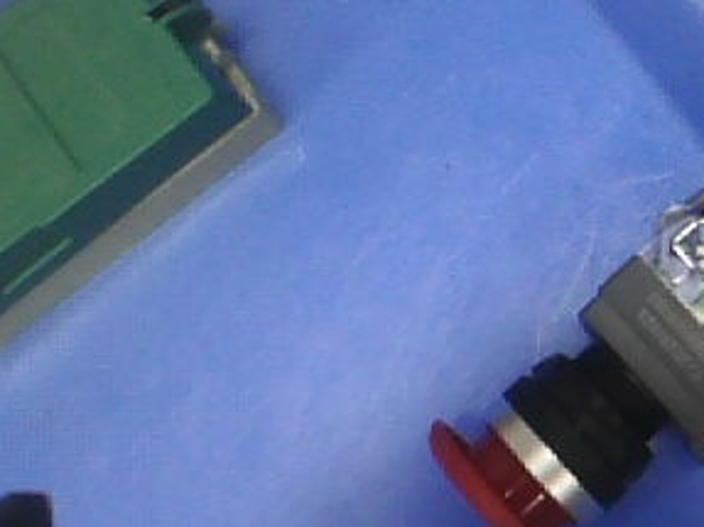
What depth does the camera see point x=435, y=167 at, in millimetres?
255 millimetres

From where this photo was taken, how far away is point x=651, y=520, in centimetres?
23 centimetres

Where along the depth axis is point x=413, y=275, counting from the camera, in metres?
0.25 metres

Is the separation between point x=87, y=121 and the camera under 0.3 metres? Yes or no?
yes

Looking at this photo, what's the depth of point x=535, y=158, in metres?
0.25 metres

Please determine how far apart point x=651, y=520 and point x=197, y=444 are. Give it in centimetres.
10 centimetres

